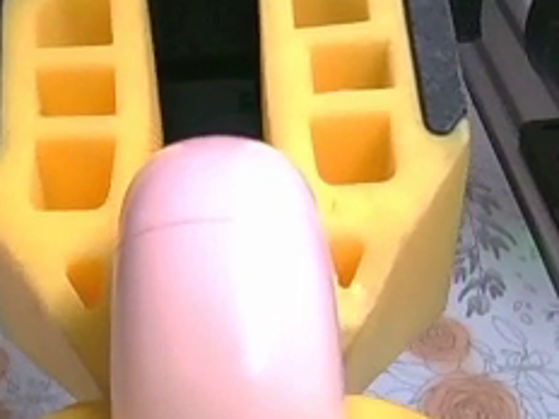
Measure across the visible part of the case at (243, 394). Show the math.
True span ~ 1.9 cm
Edges: (112, 394), (343, 394)
Apparent span = 343 - 112 = 231 px
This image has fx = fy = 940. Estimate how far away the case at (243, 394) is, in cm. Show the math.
Depth = focal length * true span / apparent span = 940 * 1.9 / 231 = 7.7 cm
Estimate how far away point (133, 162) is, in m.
0.118
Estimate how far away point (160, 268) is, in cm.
7.7
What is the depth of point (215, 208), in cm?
8.0
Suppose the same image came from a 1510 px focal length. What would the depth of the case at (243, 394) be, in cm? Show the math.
Depth = focal length * true span / apparent span = 1510 * 1.9 / 231 = 12.4 cm
